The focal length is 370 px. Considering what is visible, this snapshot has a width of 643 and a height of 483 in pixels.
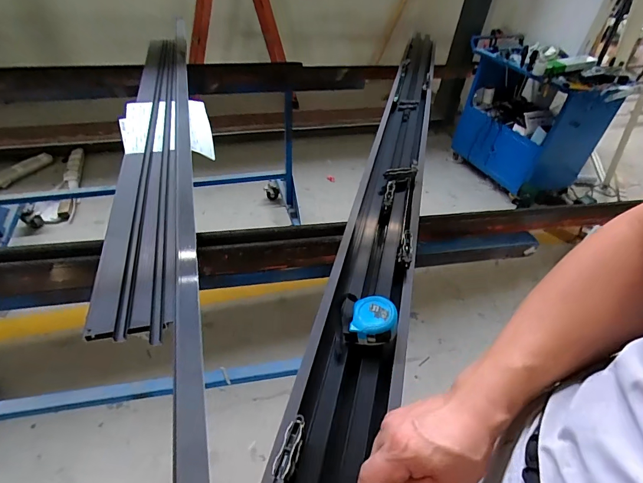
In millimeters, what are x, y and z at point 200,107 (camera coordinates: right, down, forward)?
(-377, -420, 1143)

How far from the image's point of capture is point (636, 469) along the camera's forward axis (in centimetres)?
22.2

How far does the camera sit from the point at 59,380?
4.699ft

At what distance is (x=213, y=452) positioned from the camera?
1.21 m

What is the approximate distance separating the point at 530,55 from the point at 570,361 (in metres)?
2.22

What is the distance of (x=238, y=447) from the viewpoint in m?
1.23

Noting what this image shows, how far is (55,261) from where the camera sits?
653 mm

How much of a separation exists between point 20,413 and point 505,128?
8.347ft

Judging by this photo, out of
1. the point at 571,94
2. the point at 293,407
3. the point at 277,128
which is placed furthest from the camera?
the point at 277,128

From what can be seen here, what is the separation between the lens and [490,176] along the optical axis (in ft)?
8.34

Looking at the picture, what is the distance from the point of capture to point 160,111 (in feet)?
3.61

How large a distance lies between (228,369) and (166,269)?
593mm

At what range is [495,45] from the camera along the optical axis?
86.51 inches

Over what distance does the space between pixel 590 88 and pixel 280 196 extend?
174.0cm

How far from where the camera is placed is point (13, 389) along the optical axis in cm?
132.3

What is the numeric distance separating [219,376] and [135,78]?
3.695 ft

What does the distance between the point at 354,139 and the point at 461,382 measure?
2.66 m

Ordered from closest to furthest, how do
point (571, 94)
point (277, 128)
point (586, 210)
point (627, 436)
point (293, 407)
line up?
1. point (627, 436)
2. point (293, 407)
3. point (586, 210)
4. point (571, 94)
5. point (277, 128)

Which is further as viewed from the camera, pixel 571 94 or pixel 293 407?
pixel 571 94

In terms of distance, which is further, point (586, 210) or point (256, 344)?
point (256, 344)

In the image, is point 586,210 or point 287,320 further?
point 287,320

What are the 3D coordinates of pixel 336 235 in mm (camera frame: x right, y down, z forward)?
(31, -13, 759)

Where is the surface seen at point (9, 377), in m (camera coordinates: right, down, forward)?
(-1.126, 0.491, 1.320)
